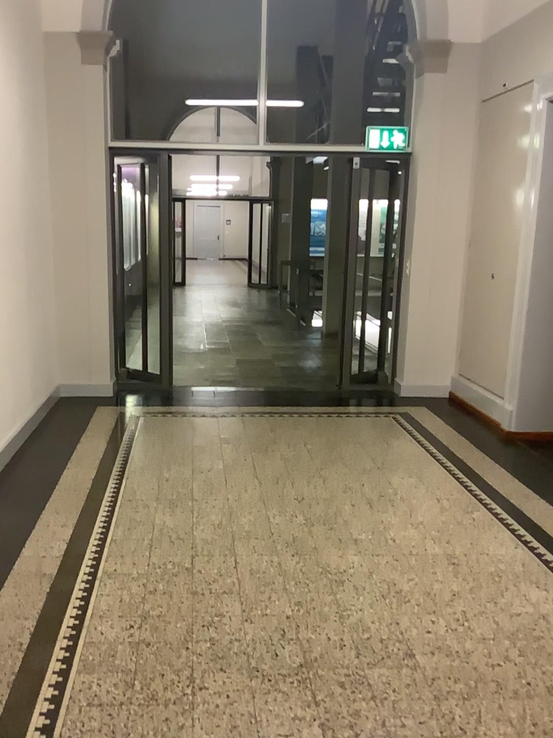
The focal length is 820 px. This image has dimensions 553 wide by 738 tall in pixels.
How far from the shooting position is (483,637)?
3109mm

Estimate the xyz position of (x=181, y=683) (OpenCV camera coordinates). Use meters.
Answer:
(-0.32, 1.05, 2.70)

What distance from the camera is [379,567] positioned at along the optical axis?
12.2ft

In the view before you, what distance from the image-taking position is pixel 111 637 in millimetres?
2995

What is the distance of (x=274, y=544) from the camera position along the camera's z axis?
12.9 ft

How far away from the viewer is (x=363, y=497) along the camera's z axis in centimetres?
467

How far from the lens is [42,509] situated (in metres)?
4.29

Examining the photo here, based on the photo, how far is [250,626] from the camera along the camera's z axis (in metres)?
3.12

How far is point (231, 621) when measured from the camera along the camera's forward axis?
10.3 ft

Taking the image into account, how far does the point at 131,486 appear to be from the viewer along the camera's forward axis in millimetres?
4715
